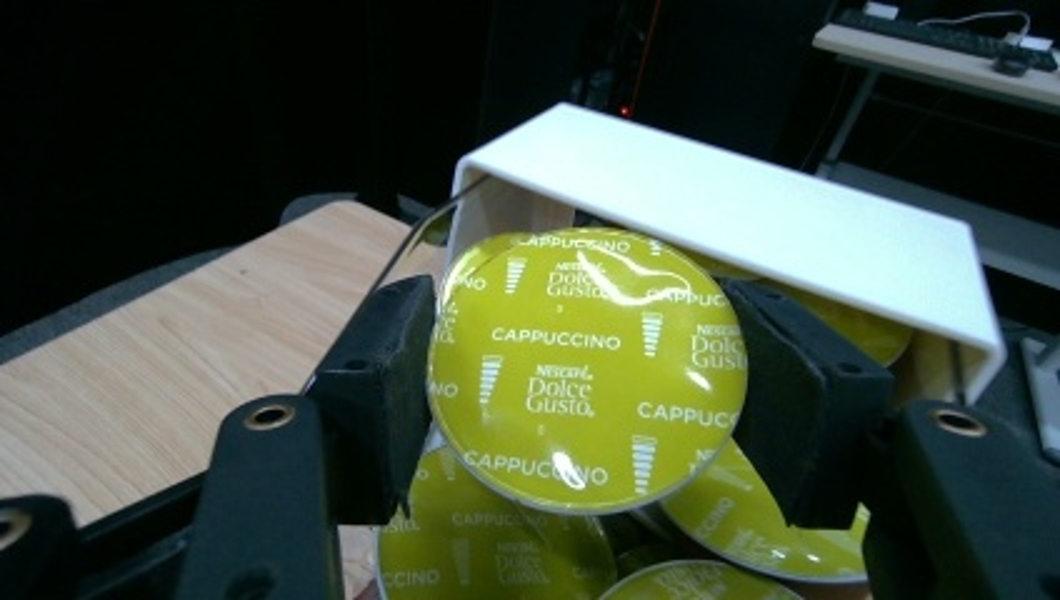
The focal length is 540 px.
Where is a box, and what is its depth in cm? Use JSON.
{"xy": [866, 251], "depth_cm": 14.0}
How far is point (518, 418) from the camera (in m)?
0.088
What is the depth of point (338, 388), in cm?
7.2
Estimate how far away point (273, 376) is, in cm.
40.2
